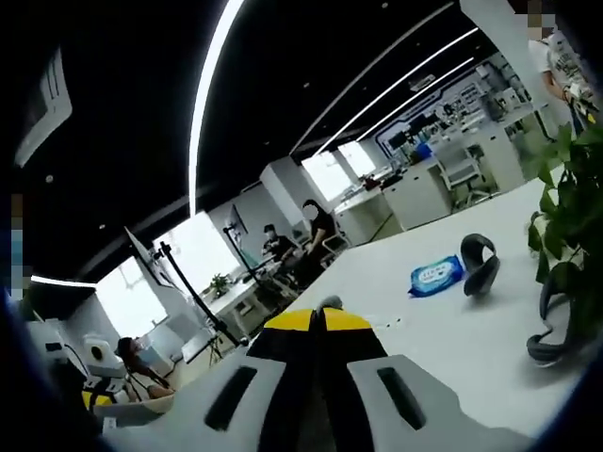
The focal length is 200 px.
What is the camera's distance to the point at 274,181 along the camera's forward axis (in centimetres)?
475.3

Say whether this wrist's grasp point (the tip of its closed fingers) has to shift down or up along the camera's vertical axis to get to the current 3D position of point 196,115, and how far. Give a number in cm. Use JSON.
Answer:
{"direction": "up", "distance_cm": 111.8}

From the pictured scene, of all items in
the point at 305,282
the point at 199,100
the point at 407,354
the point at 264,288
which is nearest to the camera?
the point at 407,354

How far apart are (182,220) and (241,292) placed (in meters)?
3.122

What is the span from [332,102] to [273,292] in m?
3.782

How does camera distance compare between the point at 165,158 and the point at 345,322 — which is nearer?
the point at 345,322

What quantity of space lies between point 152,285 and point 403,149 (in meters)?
7.512

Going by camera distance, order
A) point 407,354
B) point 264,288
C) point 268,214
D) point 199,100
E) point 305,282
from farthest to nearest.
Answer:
1. point 268,214
2. point 305,282
3. point 264,288
4. point 199,100
5. point 407,354

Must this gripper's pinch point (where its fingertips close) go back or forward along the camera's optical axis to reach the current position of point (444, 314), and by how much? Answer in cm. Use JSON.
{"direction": "forward", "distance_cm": 23.9}

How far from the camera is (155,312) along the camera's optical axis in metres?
3.064

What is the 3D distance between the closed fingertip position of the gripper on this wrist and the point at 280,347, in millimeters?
65

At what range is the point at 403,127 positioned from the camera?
5.097 m

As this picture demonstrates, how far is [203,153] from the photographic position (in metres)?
2.875

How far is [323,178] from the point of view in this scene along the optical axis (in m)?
5.601

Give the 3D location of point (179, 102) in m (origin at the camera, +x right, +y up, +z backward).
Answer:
(-1.551, 1.371, -1.628)

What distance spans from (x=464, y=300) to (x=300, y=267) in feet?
7.677

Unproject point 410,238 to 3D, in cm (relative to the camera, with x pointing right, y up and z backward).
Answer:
(47.4, -9.3, -87.9)

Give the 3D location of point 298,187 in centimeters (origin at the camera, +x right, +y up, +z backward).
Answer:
(-34.7, 77.5, -481.6)

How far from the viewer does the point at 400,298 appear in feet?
1.785

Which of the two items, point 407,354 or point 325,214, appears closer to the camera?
point 407,354

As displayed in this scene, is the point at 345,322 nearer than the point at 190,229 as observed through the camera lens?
Yes

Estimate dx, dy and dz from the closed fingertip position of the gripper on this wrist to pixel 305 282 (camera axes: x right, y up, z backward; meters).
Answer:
(-0.103, -0.817, -2.512)

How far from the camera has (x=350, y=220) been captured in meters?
3.479

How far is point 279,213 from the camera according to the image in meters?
5.295

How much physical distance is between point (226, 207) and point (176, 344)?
12.066 ft

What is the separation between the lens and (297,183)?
4.843 m

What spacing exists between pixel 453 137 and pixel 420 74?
3715 mm
